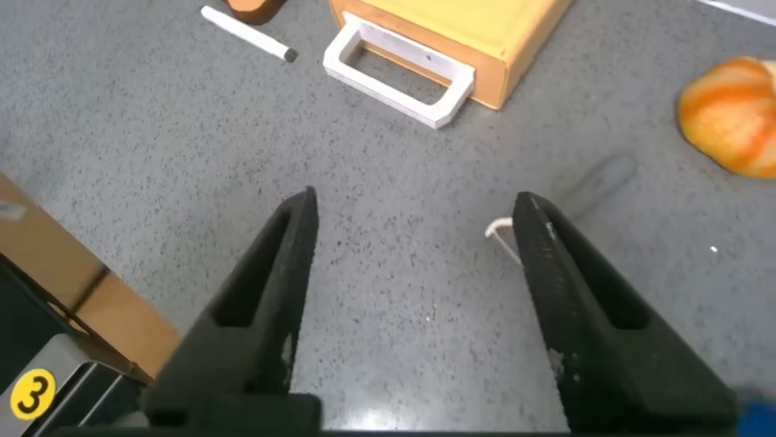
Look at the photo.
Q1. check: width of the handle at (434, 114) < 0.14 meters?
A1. yes

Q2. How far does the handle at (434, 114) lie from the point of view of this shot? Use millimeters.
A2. 354 millimeters

